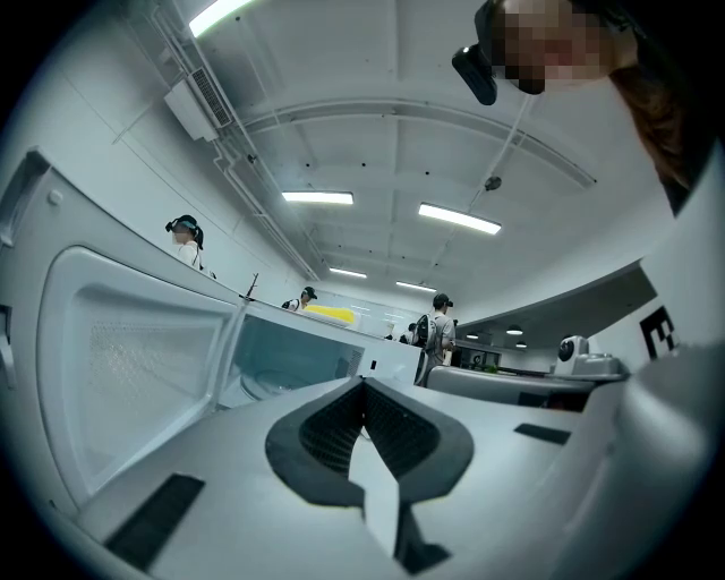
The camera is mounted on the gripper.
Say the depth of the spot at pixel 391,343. 0.38 metres
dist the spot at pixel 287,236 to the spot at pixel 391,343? 4.36 metres
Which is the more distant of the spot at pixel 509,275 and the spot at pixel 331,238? the spot at pixel 331,238
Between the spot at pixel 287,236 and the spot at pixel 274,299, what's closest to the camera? the spot at pixel 287,236
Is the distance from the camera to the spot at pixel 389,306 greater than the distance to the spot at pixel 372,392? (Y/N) Y
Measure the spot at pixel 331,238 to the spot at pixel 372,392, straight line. 4.84 metres
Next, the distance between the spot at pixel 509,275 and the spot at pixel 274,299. 6.16 metres
